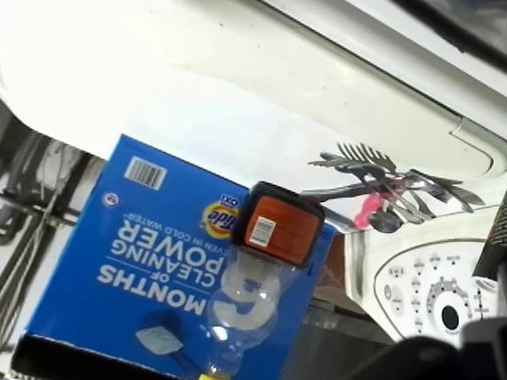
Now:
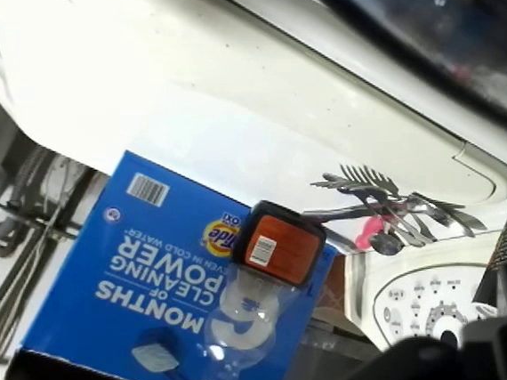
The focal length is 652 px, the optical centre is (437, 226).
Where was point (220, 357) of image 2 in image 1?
[223, 337]
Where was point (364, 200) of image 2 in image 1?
[362, 178]
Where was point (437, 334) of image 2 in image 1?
[437, 310]
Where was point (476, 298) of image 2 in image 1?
[476, 272]
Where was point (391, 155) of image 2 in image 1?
[388, 132]
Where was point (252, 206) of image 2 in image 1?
[250, 187]
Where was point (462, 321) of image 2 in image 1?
[463, 297]
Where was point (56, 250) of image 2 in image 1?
[55, 237]
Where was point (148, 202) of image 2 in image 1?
[147, 186]
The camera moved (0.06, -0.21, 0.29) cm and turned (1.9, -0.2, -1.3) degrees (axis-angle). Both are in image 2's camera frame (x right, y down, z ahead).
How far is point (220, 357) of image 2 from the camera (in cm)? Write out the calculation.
Match in image 1: (223, 337)
Lens distortion: small
Without the rotation = (223, 337) rotated by (-1.9, 0.2, 1.3) degrees = (222, 354)
Parallax in y = 354 - 357 = -3 px, too small to triangulate
Estimated depth ~ 79.1 cm
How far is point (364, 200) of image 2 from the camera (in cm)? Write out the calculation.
Match in image 1: (362, 178)
Lens distortion: small
Without the rotation = (362, 178) rotated by (-1.9, 0.2, 1.3) degrees = (365, 198)
Parallax in y = 198 - 200 = -2 px, too small to triangulate
Estimated depth ~ 62.3 cm
